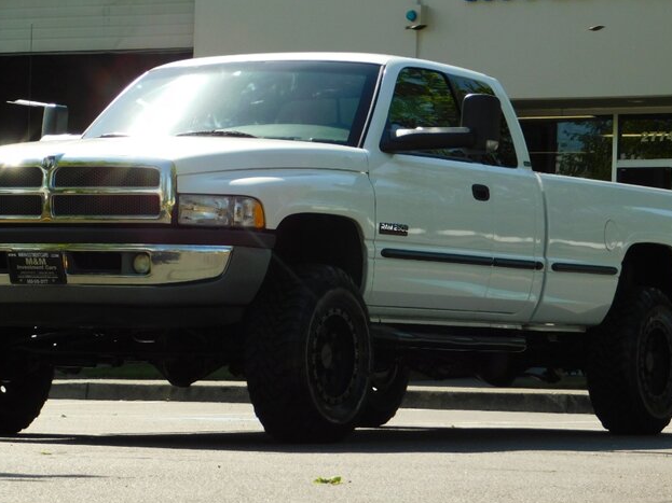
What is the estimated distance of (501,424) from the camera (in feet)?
42.9

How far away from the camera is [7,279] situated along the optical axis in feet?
28.8

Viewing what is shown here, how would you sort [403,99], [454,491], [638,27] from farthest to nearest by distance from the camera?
[638,27] > [403,99] > [454,491]

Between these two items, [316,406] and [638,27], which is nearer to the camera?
[316,406]

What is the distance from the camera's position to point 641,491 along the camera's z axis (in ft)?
23.0

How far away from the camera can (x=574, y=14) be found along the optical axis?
2169cm

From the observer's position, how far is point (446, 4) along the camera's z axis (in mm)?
22332

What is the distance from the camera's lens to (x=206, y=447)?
8948 millimetres

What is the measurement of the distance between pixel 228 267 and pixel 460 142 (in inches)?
64.9

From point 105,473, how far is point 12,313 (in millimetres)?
1922

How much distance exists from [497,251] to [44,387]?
2632 mm

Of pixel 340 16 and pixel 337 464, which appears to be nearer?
pixel 337 464

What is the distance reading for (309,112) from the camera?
9.66m

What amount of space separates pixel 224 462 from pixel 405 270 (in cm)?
217

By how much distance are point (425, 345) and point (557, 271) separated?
4.19 ft

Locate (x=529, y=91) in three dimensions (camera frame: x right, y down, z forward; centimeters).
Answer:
(231, -192, 2187)

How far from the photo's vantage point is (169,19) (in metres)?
24.2

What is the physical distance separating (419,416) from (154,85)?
16.5ft

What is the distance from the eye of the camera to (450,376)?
10.9 meters

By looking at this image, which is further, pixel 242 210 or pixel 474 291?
pixel 474 291

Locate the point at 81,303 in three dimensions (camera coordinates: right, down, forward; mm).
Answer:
(-1204, 245, 8623)

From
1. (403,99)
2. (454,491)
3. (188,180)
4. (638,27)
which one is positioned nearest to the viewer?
(454,491)

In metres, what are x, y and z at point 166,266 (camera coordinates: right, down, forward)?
(-0.79, 0.07, 8.45)
